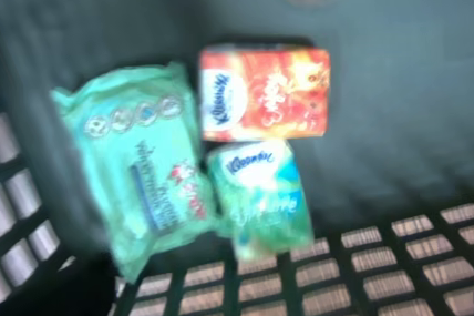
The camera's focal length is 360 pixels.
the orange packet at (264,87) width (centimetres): 5.2
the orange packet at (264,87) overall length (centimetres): 7.7
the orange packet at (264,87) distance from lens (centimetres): 21.3
